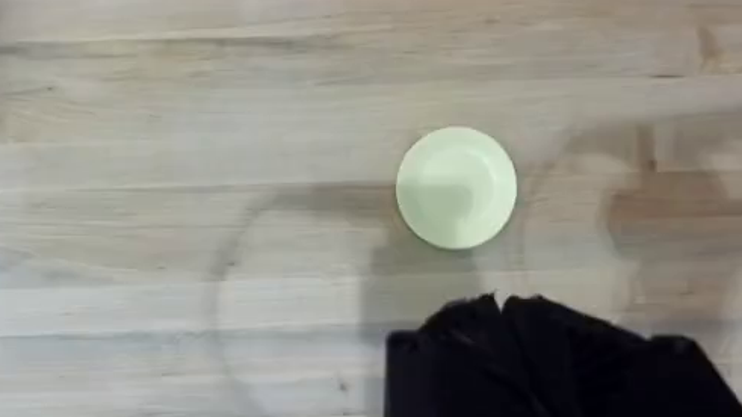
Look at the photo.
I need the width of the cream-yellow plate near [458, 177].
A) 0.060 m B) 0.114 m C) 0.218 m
B) 0.114 m
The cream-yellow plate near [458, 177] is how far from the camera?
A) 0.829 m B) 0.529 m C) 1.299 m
B) 0.529 m
